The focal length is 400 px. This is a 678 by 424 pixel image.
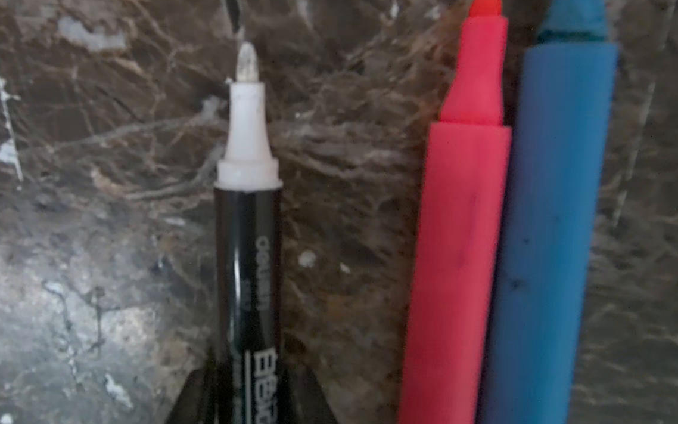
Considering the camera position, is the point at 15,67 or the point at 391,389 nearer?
the point at 15,67

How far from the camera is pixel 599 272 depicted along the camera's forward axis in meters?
0.111

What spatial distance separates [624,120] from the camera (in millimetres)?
103

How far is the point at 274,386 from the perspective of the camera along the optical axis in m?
0.086

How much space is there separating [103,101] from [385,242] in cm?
7.2

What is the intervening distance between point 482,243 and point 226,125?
0.187 feet

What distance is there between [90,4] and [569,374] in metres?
0.124

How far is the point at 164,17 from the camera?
7.8 cm

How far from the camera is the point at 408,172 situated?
9.7 centimetres

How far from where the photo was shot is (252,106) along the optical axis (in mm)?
77

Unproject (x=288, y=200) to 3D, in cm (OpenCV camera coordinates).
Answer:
(-1.2, -0.3, 9.3)

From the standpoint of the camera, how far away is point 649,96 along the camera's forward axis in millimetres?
103

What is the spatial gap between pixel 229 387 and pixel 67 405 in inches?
1.90

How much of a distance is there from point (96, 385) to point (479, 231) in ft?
0.311

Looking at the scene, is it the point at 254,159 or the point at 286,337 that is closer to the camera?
the point at 254,159

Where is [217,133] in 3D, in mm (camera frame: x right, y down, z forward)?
(-28, -17, 86)

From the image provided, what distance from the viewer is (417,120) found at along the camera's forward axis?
0.309ft

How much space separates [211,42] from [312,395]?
0.073 meters

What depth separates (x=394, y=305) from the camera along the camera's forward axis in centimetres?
10.3

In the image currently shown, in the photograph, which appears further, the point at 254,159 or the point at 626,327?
the point at 626,327

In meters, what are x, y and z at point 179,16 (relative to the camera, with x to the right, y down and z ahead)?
(-0.035, -0.040, 0.079)
